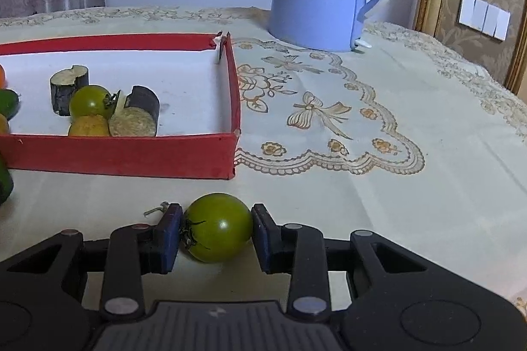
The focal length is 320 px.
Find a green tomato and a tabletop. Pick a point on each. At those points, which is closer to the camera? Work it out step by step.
Green tomato: pixel (218, 227), depth ≈ 12.4 cm
Tabletop: pixel (369, 193), depth ≈ 19.9 cm
Depths: 12.4 < 19.9
Answer: green tomato
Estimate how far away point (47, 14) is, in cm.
58.5
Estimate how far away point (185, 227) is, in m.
0.13
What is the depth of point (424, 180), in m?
0.21
